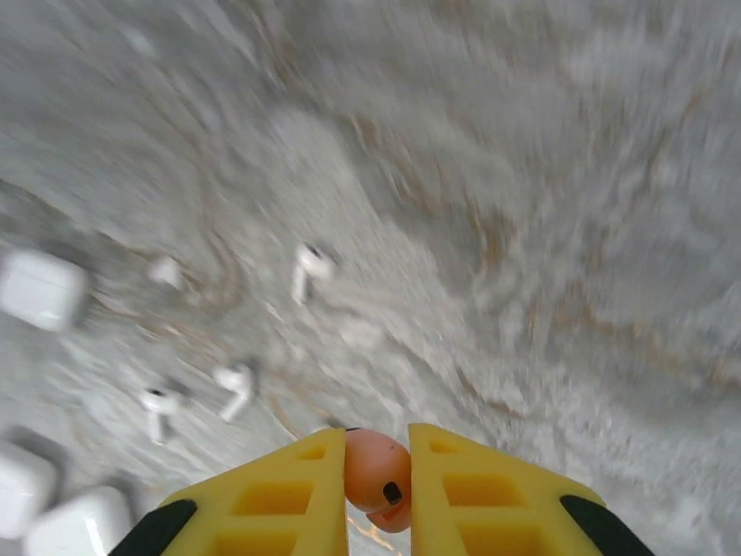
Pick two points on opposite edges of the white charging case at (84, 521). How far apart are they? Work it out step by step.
True size ≈ 5.2 cm
Edge pixels: (36, 521), (131, 521)
Size in pixels = 131 − 36 = 95 px
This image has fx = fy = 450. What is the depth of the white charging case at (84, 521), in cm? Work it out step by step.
Distance from the camera = focal length × true size / size in pixels = 450 × 5.2 / 95 = 24.6 cm
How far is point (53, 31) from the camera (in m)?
0.352
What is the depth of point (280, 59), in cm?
29.6
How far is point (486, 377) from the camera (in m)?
0.228
